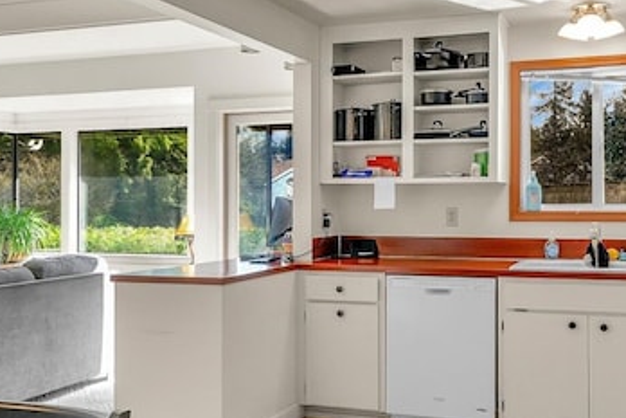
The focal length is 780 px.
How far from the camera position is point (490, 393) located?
4084 millimetres

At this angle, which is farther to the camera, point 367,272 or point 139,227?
point 139,227

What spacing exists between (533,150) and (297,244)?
156 centimetres

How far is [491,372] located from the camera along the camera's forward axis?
4.08 m

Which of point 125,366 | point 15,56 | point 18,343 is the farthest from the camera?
point 15,56

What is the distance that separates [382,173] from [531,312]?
4.24 feet

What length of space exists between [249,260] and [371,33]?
5.11 feet

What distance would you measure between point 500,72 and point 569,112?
0.53 m

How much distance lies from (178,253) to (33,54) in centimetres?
189

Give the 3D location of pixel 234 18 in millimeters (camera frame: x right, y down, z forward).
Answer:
(-384, -942, 3909)

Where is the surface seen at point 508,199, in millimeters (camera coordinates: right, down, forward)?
(1197, -61, 4719)

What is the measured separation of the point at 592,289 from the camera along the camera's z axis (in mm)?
3859

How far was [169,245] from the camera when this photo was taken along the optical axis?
6624mm

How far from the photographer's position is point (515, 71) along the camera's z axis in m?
4.70

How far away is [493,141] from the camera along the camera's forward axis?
4455mm

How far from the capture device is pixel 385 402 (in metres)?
4.31

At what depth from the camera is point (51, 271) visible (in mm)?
4950

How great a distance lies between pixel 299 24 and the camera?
15.2 feet

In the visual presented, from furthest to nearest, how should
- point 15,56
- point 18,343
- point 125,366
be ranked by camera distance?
point 15,56
point 18,343
point 125,366

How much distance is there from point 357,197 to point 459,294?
1.17 metres

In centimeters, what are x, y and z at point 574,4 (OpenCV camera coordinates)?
(143, -112, 416)

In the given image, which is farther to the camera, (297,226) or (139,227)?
(139,227)

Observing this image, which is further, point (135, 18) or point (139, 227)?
point (139, 227)
